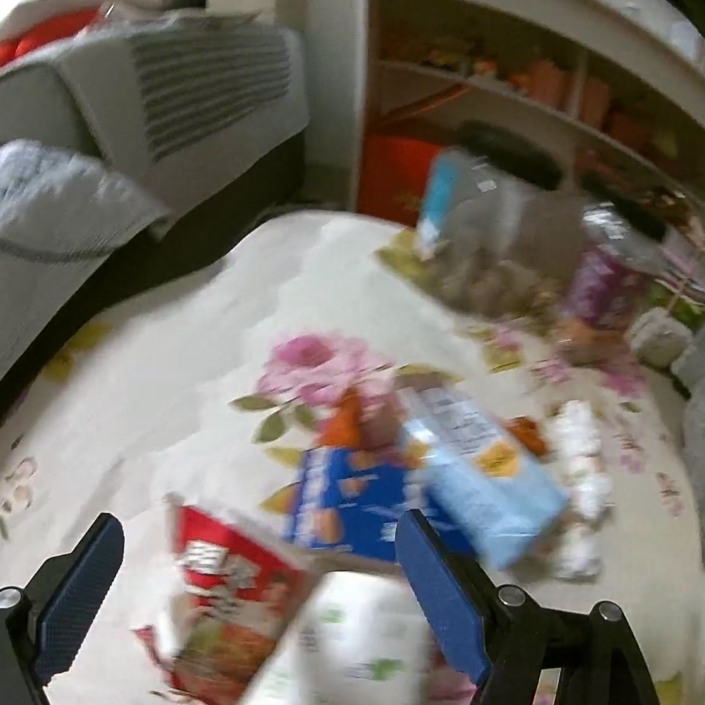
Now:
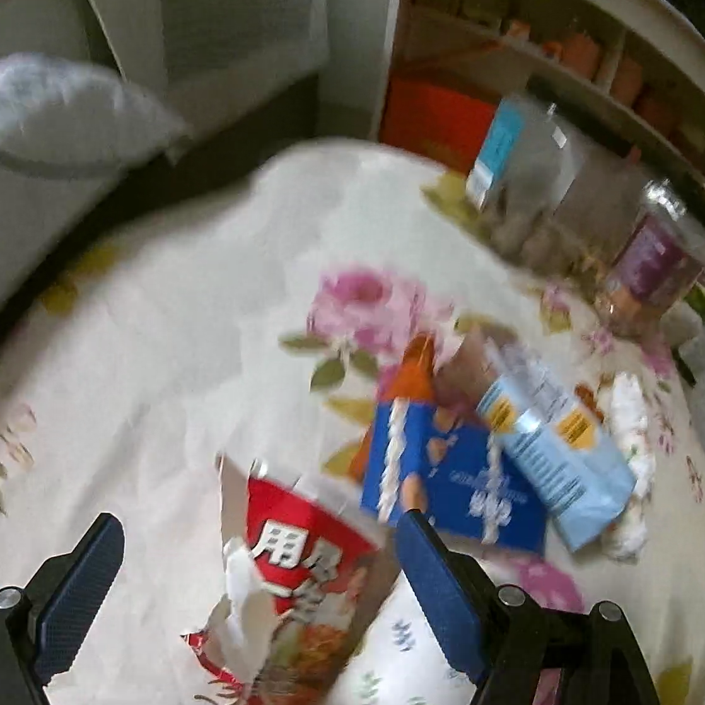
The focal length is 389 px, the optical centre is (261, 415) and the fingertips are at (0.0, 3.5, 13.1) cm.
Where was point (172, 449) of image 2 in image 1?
[141, 493]
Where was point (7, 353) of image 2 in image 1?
[14, 414]
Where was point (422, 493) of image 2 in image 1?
[338, 523]
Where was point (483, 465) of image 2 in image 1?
[399, 497]
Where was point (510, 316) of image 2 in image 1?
[452, 361]
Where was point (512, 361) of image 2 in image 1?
[434, 403]
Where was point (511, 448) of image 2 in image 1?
[429, 481]
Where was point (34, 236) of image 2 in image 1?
[35, 312]
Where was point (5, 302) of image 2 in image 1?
[12, 370]
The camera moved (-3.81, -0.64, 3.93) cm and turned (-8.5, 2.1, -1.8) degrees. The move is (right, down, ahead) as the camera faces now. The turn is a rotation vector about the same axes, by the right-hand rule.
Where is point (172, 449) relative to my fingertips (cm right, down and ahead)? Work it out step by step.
Match in image 1: (141, 493)
Lens distortion: too large to triangulate
Depth ~ 18.8 cm
Right of the camera = (x - centre x) * depth / focal length = (172 - 261) * 18.8 / 389 = -4.3 cm
Down from the camera = (y - centre y) * depth / focal length = (449 - 415) * 18.8 / 389 = 1.6 cm
From the fingertips = (right, down, depth) - fingertips = (-4.3, 1.6, 18.8) - (0.0, 3.5, 13.1) = (-4.3, -1.9, 5.7) cm
Between the fingers? no
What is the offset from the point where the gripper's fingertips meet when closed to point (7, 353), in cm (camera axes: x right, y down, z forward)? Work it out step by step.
Match in image 1: (14, 414)
Lens distortion: too large to triangulate
Depth ~ 21.5 cm
Right of the camera ~ -16.8 cm
Down from the camera ~ -4.1 cm
From the fingertips = (right, down, depth) - fingertips = (-16.8, -4.1, 21.5) - (0.0, 3.5, 13.1) = (-16.8, -7.6, 8.4) cm
Between the fingers? no
